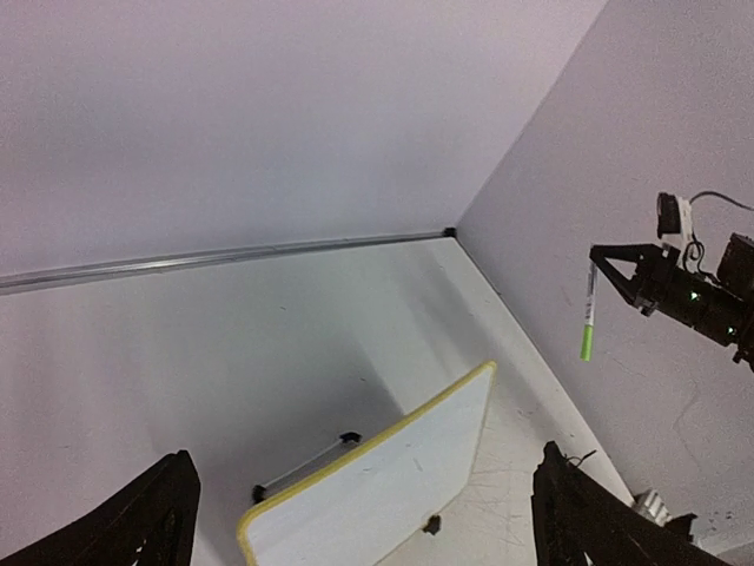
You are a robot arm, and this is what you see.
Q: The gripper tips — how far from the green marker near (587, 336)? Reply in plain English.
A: 0.434 m in a straight line.
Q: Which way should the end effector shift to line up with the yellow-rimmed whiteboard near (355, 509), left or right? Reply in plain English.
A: Easy: left.
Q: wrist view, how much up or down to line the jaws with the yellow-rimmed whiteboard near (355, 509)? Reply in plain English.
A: 0.220 m down relative to the gripper axis.
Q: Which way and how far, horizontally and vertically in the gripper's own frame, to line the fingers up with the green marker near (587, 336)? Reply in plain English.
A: It's 0.266 m right and 0.167 m down.
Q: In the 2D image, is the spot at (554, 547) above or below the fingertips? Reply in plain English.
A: The spot at (554, 547) appears below the fingertips in the 2D image.
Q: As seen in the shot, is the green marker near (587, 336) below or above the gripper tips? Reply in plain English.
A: The green marker near (587, 336) appears above the gripper tips in the shot.
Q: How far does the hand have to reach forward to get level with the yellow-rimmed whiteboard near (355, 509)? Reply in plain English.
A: Around 0.123 m forward.
